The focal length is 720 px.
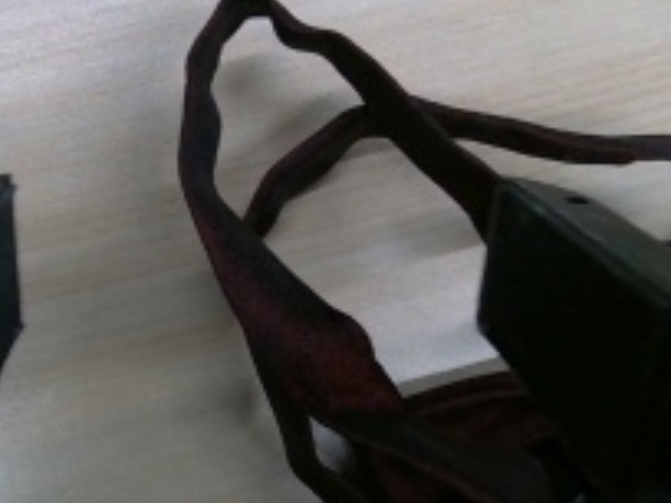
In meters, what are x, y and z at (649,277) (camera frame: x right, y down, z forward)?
(0.031, 0.003, 0.079)

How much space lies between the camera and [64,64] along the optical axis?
0.385ft

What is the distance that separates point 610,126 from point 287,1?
6.7 cm

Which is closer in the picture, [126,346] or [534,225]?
[534,225]

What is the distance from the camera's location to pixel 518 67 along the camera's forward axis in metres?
0.141

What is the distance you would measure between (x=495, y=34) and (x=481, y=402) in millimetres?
68

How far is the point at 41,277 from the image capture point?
0.385 feet

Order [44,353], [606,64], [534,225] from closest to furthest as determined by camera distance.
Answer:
[534,225]
[44,353]
[606,64]

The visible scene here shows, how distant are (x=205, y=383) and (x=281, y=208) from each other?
3.4 cm

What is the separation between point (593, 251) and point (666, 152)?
0.238 feet

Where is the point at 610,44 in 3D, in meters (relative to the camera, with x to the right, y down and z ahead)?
(0.052, -0.040, 0.147)

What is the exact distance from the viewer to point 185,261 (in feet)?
0.408

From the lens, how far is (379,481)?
0.128 m

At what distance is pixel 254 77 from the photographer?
0.127m

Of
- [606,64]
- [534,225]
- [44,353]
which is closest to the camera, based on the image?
[534,225]

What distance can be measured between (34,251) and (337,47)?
0.065 metres

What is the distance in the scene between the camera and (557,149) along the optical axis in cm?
14.1

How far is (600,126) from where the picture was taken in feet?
0.480

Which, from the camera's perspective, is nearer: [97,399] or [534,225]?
[534,225]

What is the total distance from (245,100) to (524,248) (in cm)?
5.7

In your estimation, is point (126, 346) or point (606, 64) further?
point (606, 64)

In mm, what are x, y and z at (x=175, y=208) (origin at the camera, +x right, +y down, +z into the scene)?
(-28, -8, 124)

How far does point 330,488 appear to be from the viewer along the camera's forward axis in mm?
129
